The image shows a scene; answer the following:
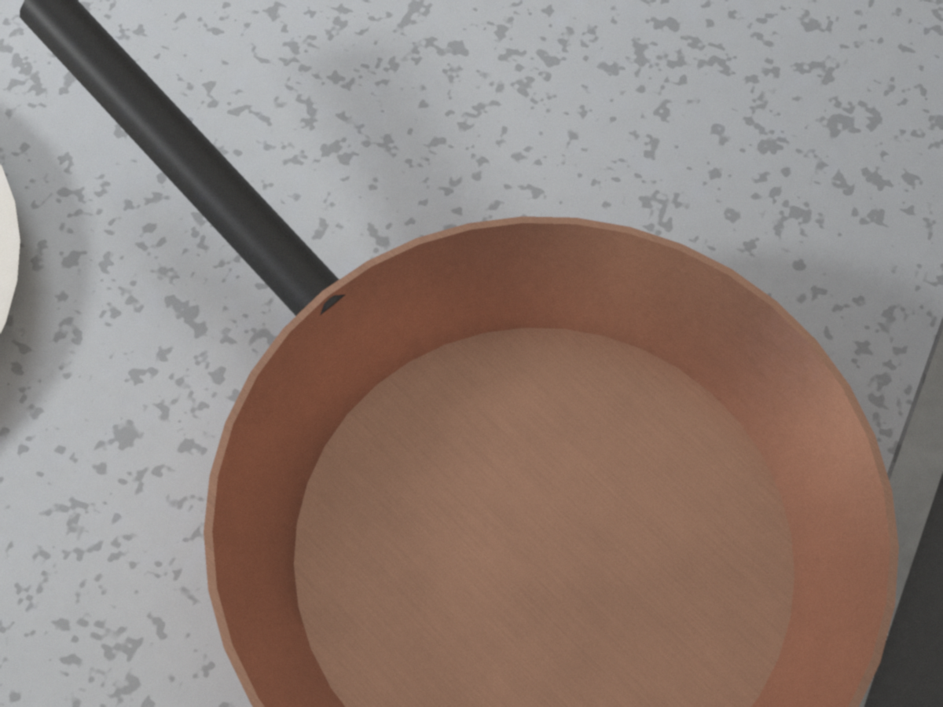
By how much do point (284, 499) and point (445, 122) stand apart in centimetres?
18.9

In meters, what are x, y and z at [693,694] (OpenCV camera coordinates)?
(0.079, 0.121, 0.514)

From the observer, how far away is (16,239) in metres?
0.58

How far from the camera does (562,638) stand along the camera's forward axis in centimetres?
52.3

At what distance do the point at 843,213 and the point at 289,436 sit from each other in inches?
9.95

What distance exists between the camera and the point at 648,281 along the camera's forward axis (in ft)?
1.83

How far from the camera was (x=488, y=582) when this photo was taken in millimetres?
532

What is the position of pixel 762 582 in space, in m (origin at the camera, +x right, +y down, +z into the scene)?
(0.107, 0.085, 0.533)

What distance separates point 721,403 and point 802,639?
0.324ft

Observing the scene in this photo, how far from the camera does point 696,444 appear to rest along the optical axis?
557mm

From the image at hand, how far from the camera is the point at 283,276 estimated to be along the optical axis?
540 mm

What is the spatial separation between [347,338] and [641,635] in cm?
15.6

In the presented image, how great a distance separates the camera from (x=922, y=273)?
1.959 feet

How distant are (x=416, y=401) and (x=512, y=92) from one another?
0.16m

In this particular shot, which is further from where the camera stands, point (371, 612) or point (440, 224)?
point (440, 224)

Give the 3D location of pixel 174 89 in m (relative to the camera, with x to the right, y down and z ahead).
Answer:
(-0.130, -0.116, 0.633)

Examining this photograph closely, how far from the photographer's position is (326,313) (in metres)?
0.54

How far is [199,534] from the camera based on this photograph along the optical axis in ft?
1.78

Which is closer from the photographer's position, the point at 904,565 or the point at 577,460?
the point at 577,460

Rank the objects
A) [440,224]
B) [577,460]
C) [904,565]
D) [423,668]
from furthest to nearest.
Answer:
[904,565] > [440,224] > [577,460] > [423,668]

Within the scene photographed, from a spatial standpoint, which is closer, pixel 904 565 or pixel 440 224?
pixel 440 224

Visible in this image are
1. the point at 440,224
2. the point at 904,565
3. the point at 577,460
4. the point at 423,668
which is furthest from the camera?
the point at 904,565

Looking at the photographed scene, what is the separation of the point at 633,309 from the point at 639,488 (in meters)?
0.07
